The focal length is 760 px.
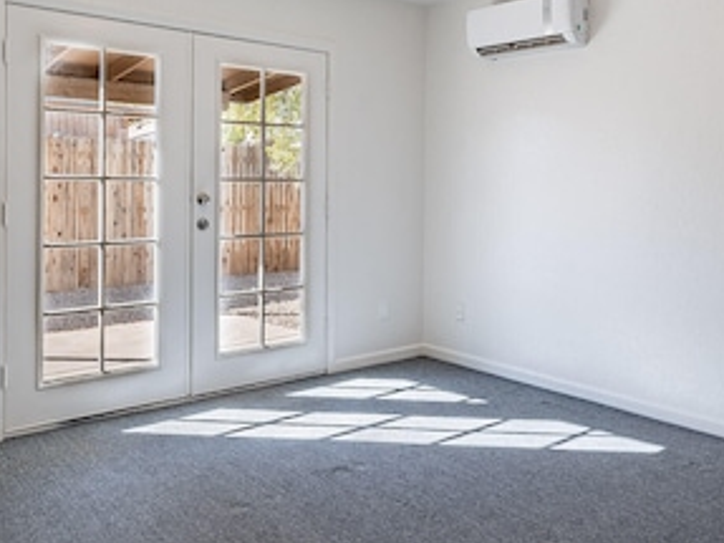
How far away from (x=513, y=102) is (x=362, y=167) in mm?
1103

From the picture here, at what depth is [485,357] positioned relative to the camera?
5105 millimetres

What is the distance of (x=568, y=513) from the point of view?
9.78ft

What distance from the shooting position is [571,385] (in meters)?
4.53

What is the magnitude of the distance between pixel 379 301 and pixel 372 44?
5.79ft

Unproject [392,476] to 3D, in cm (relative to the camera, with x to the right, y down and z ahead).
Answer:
(14, 86, 338)

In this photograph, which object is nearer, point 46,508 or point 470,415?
point 46,508

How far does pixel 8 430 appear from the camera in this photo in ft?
12.8

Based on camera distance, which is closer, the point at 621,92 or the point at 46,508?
the point at 46,508

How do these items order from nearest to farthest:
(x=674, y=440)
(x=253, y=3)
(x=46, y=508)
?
(x=46, y=508)
(x=674, y=440)
(x=253, y=3)

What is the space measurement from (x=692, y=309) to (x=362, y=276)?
7.12 feet

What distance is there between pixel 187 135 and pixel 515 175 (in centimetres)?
202

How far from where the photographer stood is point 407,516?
9.82 feet

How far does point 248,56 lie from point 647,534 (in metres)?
3.27

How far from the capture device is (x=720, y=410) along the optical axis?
3775mm

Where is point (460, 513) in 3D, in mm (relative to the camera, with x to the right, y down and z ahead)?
(388, 911, 3004)

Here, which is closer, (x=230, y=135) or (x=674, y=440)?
(x=674, y=440)

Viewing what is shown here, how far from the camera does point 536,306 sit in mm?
4706

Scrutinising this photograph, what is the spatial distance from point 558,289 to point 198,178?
7.29 ft

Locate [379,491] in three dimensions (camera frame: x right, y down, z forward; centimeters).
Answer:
(9, 88, 323)

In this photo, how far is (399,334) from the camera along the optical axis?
17.9 ft

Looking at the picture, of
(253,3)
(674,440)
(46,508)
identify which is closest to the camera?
(46,508)

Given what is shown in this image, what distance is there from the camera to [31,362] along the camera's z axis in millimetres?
3930
